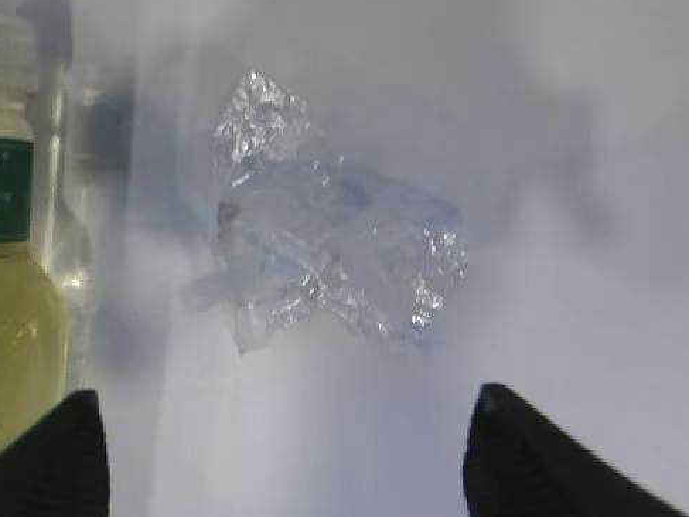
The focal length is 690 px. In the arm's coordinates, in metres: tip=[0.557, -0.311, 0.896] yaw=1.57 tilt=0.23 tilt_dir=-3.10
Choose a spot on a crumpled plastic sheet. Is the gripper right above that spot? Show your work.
Crumpled plastic sheet: pixel (330, 245)
Going straight down, the gripper lands at: (280, 291)
Gap right in the image ≈ 0.015 m
Gap up in the image ≈ 0.012 m
Image right, in the arm's axes = (cos(yaw), sin(yaw)) = (cos(1.57), sin(1.57)) = (0.001, 1.000)
Image up, in the arm's axes = (-sin(yaw), cos(yaw)) = (-1.000, 0.001)
Move = gap right × image right + gap up × image up = 0.015 × (0.001, 1.000) + 0.012 × (-1.000, 0.001) = (-0.012, 0.015) m
Target = tip + move = (0.557, -0.311) + (-0.012, 0.015) = (0.545, -0.296) m
Length of the move = √((-0.012)² + 0.015²) = 0.019 m
Lined up (within 0.02 m)? 0.019 < 0.02, so yes
